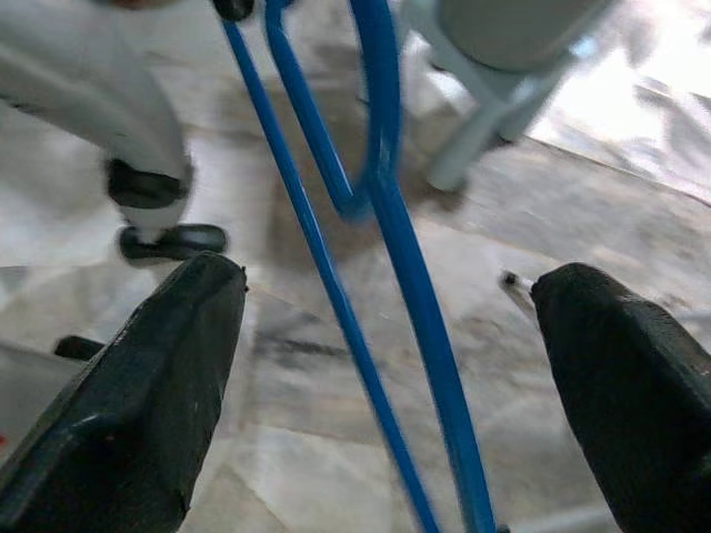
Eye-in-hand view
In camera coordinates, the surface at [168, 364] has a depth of 6.2 centimetres.
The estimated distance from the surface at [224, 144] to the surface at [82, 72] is 58.0 centimetres.
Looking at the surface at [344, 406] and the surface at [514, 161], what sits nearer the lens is the surface at [344, 406].
